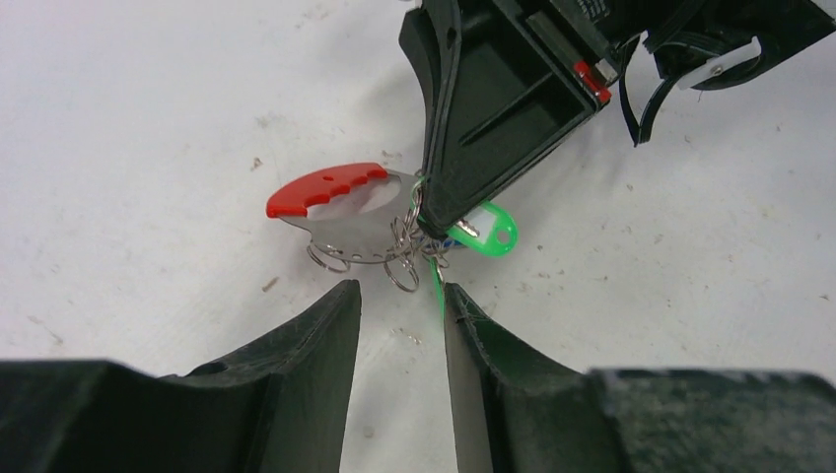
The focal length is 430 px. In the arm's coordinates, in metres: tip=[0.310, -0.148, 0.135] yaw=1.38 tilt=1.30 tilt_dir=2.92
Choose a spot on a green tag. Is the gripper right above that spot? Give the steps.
Green tag: pixel (483, 232)
Going straight down, the gripper lands at: (388, 350)
Error right in the image ≈ 0.034 m
Error up in the image ≈ 0.029 m
Image right, in the arm's axes = (cos(yaw), sin(yaw)) = (cos(1.38), sin(1.38)) = (0.190, 0.982)
Image up, in the arm's axes = (-sin(yaw), cos(yaw)) = (-0.982, 0.190)
Move = error right × image right + error up × image up = 0.034 × (0.190, 0.982) + 0.029 × (-0.982, 0.190) = (-0.022, 0.039) m
Goal = tip + move = (0.310, -0.148) + (-0.022, 0.039) = (0.288, -0.109) m
Distance to move = √((-0.022)² + 0.039²) = 0.045 m
Lined up (within 0.02 m)? 0.045 ≥ 0.02, so no
